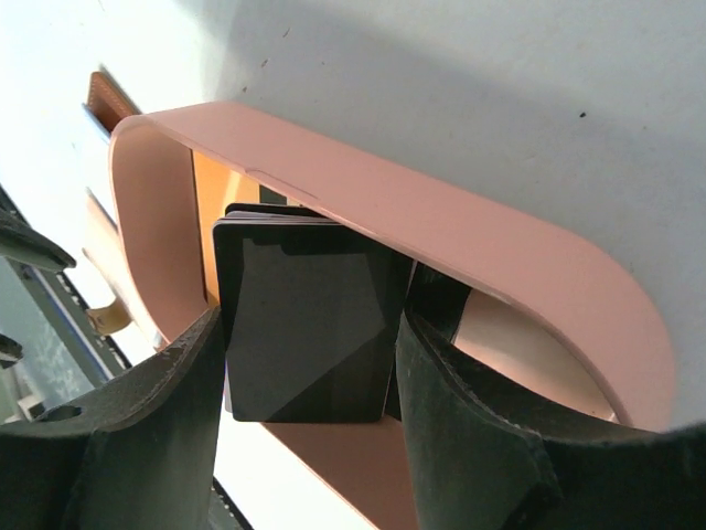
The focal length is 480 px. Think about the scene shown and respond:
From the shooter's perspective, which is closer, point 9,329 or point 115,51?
point 115,51

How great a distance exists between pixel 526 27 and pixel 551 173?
0.111 ft

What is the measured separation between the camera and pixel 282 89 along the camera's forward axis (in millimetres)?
162

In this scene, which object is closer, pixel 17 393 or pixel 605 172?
pixel 605 172

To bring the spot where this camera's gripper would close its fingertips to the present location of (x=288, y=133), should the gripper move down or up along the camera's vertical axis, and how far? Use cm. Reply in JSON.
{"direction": "up", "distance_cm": 5.9}

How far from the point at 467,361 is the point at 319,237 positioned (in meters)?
0.048

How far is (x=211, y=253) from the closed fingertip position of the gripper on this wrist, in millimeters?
85

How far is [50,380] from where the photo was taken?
0.663m

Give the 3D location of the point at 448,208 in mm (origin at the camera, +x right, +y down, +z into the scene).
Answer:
(24, -14, 122)

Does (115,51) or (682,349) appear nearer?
(682,349)

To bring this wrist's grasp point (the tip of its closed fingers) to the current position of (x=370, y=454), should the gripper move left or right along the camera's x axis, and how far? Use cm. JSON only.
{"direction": "right", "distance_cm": 1.8}

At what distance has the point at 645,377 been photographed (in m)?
0.101

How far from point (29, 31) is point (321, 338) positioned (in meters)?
0.283

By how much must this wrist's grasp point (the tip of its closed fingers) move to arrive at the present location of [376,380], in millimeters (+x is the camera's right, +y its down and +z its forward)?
(20, 20, 6)

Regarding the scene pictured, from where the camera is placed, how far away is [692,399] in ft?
0.387

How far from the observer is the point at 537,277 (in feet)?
0.328

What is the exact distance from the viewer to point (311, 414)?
16.1cm

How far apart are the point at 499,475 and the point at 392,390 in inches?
3.92

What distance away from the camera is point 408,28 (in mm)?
126

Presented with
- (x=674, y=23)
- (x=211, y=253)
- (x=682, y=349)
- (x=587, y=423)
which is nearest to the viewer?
(x=587, y=423)

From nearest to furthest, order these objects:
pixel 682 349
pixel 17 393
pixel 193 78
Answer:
pixel 682 349 < pixel 193 78 < pixel 17 393

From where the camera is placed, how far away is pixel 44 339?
576mm

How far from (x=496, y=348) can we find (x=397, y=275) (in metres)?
0.037

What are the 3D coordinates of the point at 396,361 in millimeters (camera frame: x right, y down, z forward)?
(13, 30, 151)

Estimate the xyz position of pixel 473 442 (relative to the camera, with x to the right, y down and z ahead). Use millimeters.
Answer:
(19, 28, 78)

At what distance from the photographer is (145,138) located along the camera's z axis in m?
0.169
